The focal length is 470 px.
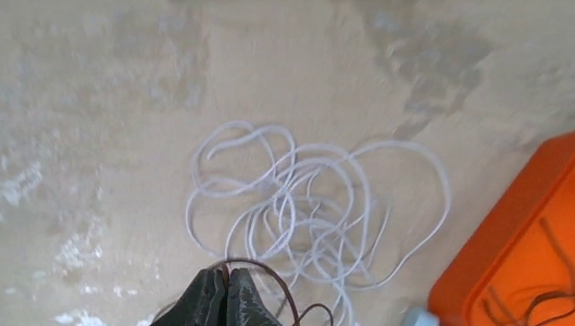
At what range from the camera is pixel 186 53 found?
0.357 m

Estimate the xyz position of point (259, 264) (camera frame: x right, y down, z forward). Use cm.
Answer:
(-2.1, 7.4, 33.7)

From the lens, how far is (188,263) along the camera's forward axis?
331 mm

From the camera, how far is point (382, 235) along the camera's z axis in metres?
0.355

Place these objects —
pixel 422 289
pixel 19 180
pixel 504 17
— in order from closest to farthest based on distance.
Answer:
pixel 19 180 → pixel 422 289 → pixel 504 17

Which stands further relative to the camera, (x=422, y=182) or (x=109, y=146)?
(x=422, y=182)

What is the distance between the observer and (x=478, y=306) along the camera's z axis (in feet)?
1.156

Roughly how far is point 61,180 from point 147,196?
2.49 inches

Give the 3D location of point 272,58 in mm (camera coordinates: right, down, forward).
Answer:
(-13, -80, 366)

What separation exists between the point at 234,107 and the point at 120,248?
134 millimetres

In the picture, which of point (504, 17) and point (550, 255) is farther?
point (504, 17)

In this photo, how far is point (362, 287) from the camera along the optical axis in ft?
1.135

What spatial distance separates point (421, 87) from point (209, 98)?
0.165 meters

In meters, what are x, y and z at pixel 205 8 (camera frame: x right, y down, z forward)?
(-0.063, -0.118, 0.365)

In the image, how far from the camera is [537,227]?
370 millimetres

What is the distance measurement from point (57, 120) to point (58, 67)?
4.0 cm

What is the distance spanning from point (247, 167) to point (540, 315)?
249mm

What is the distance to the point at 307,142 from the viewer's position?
358 mm

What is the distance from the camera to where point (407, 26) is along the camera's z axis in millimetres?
386

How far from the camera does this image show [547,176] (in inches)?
13.38

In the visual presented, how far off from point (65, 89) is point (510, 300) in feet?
1.211

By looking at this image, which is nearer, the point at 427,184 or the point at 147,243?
the point at 147,243

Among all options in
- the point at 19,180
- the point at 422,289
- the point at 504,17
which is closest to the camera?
the point at 19,180
